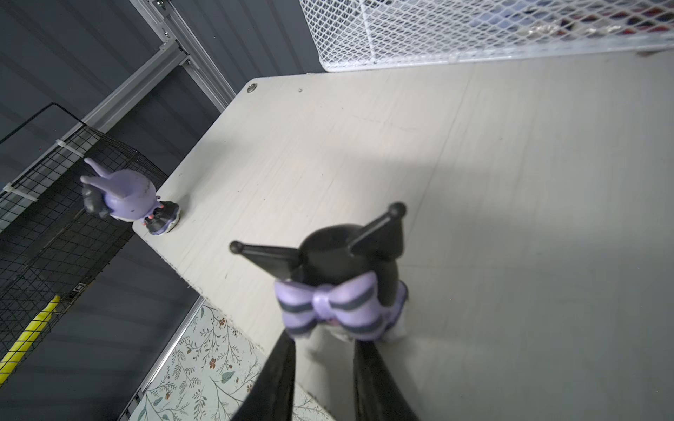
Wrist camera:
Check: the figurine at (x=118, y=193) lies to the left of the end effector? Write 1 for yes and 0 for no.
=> 1
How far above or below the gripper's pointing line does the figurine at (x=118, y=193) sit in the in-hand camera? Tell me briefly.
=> Roughly 1.0 inches up.
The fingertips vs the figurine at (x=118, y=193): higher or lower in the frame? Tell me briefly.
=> In the frame, the fingertips appear lower than the figurine at (x=118, y=193).
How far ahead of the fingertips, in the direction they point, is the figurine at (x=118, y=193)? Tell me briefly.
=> Looks like 3.1 inches.
